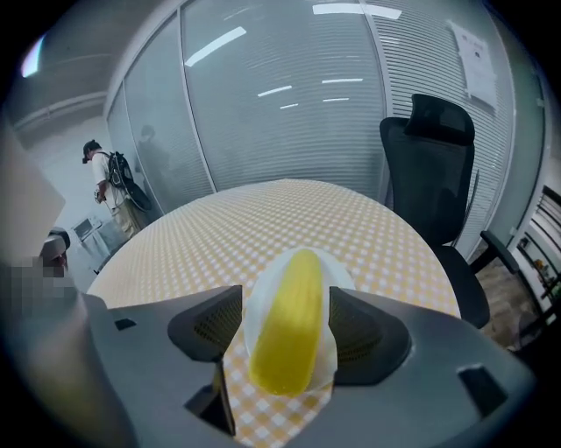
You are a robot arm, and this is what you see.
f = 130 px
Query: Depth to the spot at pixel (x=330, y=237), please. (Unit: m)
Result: about 0.237 m
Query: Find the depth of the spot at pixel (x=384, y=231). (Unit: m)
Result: about 0.220 m
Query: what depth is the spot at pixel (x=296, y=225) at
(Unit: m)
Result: about 0.289 m
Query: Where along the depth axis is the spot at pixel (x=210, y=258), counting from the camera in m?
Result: about 0.241 m
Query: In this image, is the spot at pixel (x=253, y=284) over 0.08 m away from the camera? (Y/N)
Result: Y
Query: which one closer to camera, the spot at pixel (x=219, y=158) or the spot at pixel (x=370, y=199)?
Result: the spot at pixel (x=370, y=199)
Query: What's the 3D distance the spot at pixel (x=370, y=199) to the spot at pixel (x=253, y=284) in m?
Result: about 0.368 m
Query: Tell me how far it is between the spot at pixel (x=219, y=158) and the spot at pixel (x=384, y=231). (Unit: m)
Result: about 0.935 m
